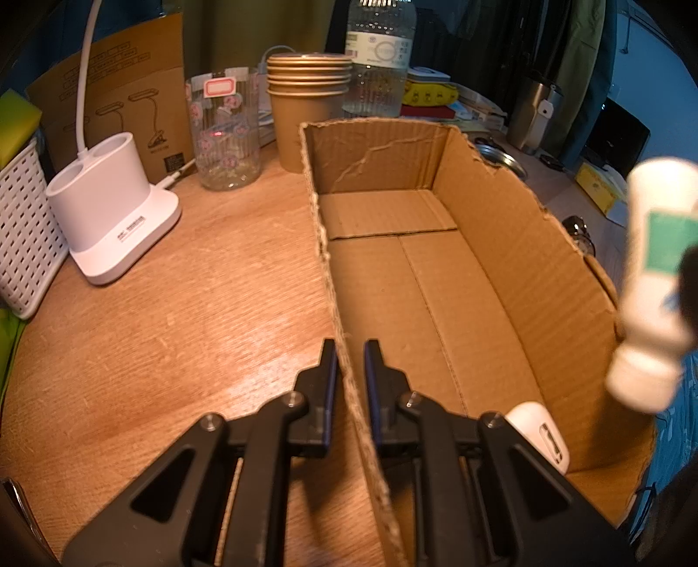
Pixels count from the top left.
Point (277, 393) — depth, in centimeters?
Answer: 11.7 cm
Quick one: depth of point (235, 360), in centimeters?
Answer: 12.4 cm
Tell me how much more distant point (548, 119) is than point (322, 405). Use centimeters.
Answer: 22.5 cm
